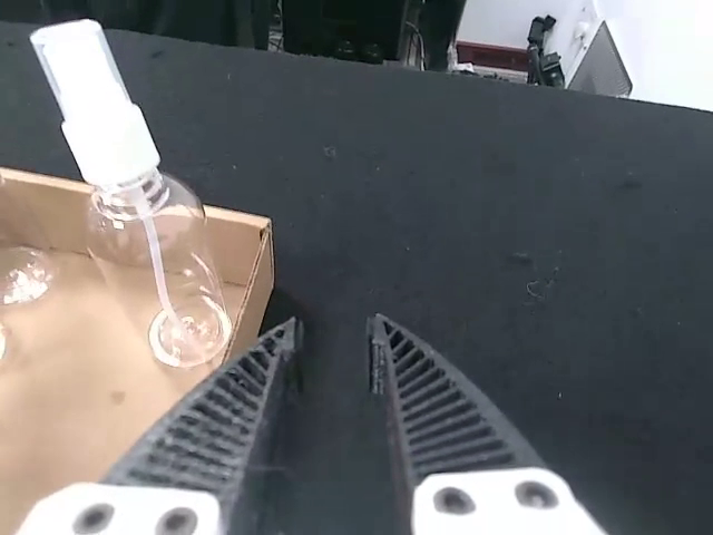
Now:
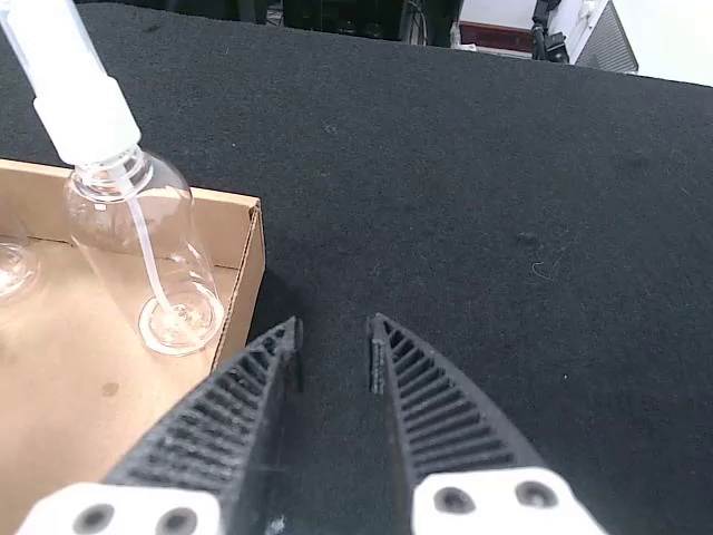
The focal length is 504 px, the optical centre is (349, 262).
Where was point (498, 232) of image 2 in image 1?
[494, 252]
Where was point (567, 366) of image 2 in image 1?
[562, 382]
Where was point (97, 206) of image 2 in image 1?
[116, 224]
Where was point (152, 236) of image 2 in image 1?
[164, 252]
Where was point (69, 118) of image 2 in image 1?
[94, 142]
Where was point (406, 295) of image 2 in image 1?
[405, 313]
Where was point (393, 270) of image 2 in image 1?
[393, 288]
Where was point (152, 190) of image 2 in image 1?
[167, 209]
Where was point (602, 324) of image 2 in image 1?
[595, 342]
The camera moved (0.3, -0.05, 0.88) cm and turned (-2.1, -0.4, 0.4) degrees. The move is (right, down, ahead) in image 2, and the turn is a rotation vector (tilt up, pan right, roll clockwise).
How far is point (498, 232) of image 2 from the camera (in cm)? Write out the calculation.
Same point in image 1: (494, 252)
Lens distortion: small
With the camera's turn undone = (494, 252) rotated by (2.1, 0.4, -0.4) degrees = (498, 232)
Shift in x = 498 - 498 = 0 px, too small to triangulate
Estimated depth ≈ 32.0 cm
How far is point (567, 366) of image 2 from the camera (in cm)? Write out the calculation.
Same point in image 1: (562, 382)
Lens distortion: small
With the camera's turn undone = (562, 382) rotated by (2.1, 0.4, -0.4) degrees = (565, 361)
Shift in y = 361 - 366 = -5 px, too small to triangulate
Estimated depth ≈ 26.7 cm
